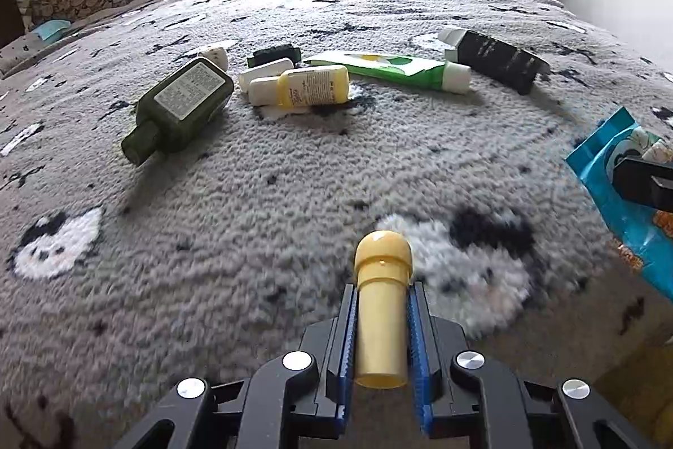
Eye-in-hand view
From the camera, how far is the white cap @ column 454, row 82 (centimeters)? 28.6
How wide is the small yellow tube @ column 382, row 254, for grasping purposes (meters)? 0.015
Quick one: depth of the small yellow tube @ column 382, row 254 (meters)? 0.117
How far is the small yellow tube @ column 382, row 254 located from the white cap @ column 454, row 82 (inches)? 8.6
